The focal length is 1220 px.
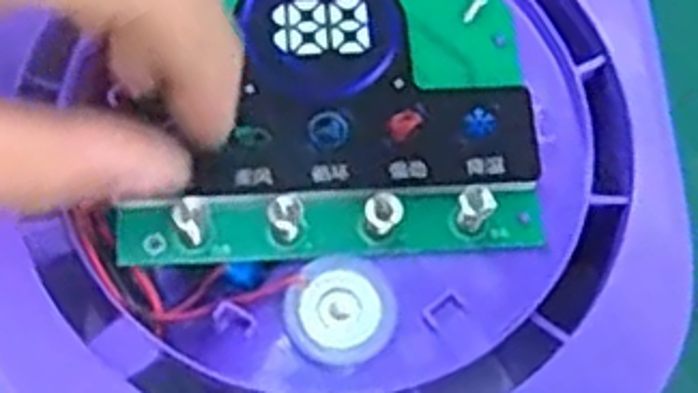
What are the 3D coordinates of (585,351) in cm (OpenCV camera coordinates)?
(4.5, 2.9, 23.2)

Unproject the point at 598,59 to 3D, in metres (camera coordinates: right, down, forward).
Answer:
(0.053, -0.029, 0.258)

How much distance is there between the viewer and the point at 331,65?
247 millimetres

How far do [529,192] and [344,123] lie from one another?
3.9 cm

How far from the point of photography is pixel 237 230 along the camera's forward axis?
9.28 inches

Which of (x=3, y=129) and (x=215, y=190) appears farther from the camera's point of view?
(x=215, y=190)

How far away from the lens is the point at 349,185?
0.780ft

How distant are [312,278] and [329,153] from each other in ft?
0.083

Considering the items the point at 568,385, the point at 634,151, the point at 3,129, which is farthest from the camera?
the point at 634,151

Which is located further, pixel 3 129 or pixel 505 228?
pixel 505 228

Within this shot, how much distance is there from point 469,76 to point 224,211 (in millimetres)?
58

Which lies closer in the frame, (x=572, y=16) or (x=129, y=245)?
(x=129, y=245)

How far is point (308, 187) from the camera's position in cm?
23.7

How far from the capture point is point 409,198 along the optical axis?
0.240 meters

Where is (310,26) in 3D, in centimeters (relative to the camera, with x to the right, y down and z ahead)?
(-0.8, -3.5, 24.9)

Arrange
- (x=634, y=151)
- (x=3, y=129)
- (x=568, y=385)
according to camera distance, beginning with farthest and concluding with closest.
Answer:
(x=634, y=151)
(x=568, y=385)
(x=3, y=129)

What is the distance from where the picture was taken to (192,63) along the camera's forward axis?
204mm

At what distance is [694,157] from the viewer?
0.353m

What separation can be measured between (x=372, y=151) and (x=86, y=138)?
0.059m

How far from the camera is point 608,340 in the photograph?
9.12 inches

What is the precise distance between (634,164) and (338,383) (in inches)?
2.97

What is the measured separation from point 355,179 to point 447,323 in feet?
0.108

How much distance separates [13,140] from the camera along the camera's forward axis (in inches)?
7.98
